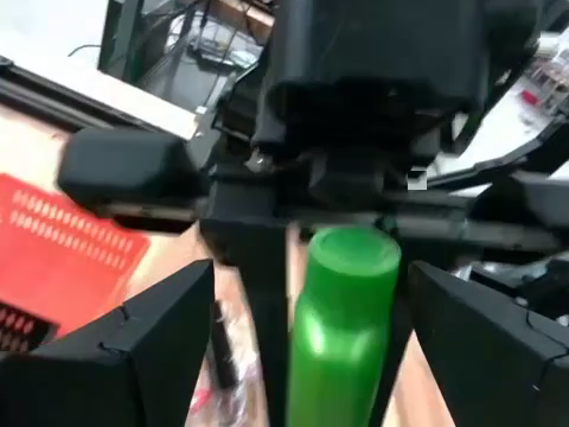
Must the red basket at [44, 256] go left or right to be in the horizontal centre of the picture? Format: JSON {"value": "right"}
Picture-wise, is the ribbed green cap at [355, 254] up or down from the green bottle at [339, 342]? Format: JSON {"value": "up"}
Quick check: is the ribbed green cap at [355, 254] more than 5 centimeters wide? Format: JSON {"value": false}
